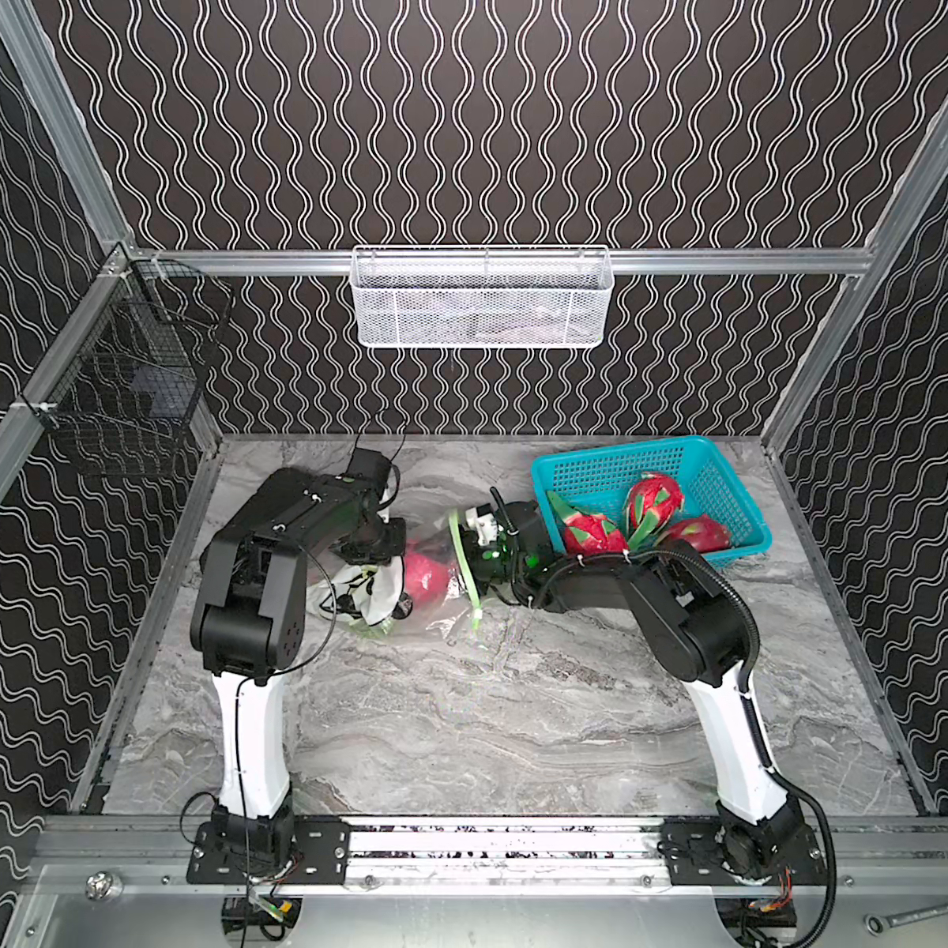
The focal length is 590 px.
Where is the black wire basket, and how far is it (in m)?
(137, 377), 0.927 m
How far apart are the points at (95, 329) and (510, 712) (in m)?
0.81
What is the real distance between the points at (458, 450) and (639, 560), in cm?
61.8
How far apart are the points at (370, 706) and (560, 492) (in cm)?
50.6
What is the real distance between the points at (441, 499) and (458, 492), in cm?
3.7
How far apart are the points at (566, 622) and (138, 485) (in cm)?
76.5
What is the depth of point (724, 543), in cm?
98.7
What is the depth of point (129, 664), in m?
0.98
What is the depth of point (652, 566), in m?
0.65
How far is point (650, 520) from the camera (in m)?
1.02
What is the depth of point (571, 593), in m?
0.75
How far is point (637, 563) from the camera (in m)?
0.65
